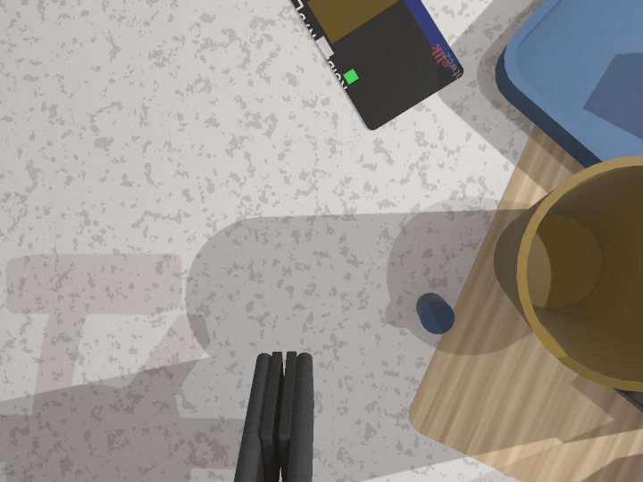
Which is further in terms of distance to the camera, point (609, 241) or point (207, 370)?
point (207, 370)

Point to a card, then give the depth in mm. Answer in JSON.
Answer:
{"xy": [381, 53], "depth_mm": 239}

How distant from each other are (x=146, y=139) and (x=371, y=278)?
0.141 m

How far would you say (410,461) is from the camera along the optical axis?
239mm

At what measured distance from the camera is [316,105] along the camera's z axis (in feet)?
0.801

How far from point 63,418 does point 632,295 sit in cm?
28.8

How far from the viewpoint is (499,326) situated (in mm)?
232

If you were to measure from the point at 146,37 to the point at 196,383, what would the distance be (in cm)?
18.7

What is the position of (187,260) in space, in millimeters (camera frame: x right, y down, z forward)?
(-71, 10, 254)

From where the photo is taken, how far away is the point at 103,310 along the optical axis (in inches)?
10.27

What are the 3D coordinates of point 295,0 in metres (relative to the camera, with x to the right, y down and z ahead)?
(-0.013, -0.123, 0.245)

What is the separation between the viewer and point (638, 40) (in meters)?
0.220

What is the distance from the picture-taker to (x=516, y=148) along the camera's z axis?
9.10 inches

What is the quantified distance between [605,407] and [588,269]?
66 millimetres

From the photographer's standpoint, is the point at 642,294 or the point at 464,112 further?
the point at 464,112

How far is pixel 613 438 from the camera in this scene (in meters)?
0.226

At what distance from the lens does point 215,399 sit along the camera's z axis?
0.828 feet

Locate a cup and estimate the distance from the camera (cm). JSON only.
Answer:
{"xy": [583, 271], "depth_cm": 22.3}

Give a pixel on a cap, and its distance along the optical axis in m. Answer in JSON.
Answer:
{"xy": [435, 313], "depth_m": 0.206}
